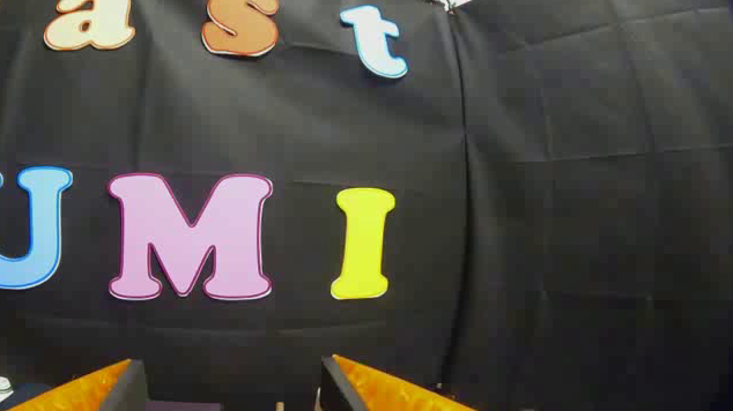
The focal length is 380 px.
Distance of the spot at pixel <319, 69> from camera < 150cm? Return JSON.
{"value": true}
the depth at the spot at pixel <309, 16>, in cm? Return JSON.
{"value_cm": 88.3}
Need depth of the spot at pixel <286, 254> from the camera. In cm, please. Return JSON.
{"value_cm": 81.5}
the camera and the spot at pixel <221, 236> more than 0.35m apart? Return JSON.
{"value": true}
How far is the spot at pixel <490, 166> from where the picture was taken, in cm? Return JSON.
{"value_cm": 106.9}
